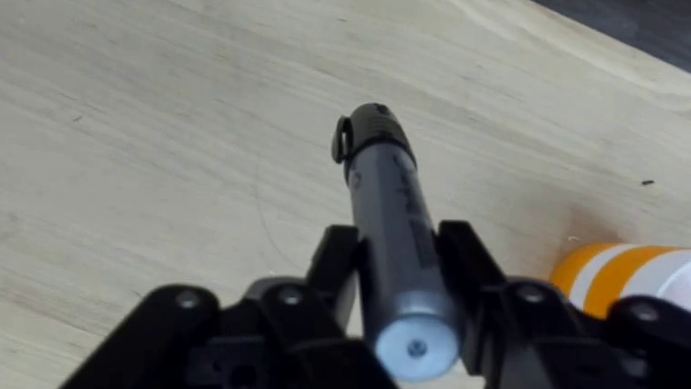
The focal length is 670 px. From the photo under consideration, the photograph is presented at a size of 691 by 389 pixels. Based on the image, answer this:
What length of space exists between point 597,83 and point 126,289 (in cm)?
26.6

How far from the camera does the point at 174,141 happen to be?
32.0 cm

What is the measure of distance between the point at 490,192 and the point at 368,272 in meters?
0.223

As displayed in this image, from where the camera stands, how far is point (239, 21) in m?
0.327

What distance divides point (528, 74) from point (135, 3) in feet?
0.666

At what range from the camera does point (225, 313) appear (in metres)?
0.118

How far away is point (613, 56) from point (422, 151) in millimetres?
117

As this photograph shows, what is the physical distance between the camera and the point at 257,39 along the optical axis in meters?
0.329

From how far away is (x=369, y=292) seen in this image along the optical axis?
12.7cm

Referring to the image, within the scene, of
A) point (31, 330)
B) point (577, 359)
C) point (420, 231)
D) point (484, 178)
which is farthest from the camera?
point (484, 178)

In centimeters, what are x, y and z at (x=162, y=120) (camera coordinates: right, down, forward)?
(-8.9, -3.6, 31.9)

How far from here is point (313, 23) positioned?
1.099ft

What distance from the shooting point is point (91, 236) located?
312 mm

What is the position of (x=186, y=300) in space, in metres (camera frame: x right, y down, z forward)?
(-0.029, 0.019, 0.119)

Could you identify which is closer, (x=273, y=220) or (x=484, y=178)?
(x=273, y=220)

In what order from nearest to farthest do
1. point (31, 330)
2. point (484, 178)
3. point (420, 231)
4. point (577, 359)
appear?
point (577, 359) → point (420, 231) → point (31, 330) → point (484, 178)

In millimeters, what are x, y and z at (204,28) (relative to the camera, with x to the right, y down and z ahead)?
(-69, -81, 323)

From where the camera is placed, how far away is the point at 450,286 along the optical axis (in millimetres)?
142

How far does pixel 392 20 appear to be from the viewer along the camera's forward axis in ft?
1.130

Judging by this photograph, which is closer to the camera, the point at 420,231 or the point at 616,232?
the point at 420,231

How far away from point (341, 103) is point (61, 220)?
0.488 ft

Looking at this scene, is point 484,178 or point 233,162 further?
point 484,178

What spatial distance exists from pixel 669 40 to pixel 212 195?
121.7 cm
